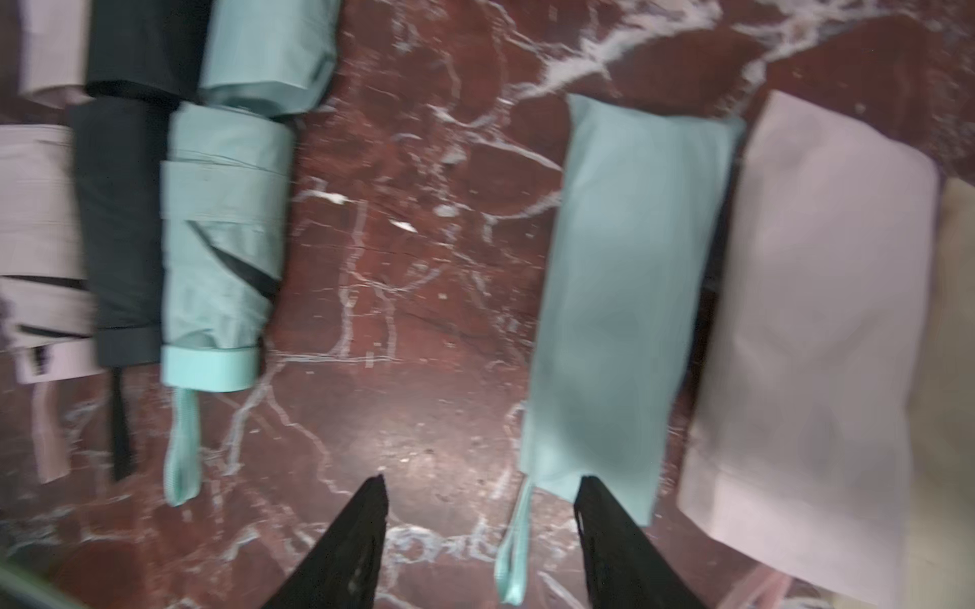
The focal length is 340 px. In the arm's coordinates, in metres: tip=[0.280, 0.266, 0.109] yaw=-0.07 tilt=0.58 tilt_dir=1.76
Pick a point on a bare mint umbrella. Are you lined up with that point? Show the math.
Bare mint umbrella: at (228, 166)
Spot straight below the gripper: (510, 414)
Offset right in the picture ≈ -0.160 m
Offset up in the picture ≈ 0.131 m
Picture right, in the arm's axes = (cos(yaw), sin(yaw)) = (cos(-0.07), sin(-0.07)) = (0.998, -0.070)
Picture up, in the arm's axes = (-sin(yaw), cos(yaw)) = (0.070, 0.998)
Move = offset right · picture right + offset up · picture up = -0.160 · (0.998, -0.070) + 0.131 · (0.070, 0.998) = (-0.151, 0.142) m
New position = tip + move = (0.280, 0.266) + (-0.151, 0.142) = (0.129, 0.408) m
Length of the move = √((-0.151)² + 0.142²) = 0.207 m
Lined up (within 0.02 m)? 0.207 ≥ 0.02, so no
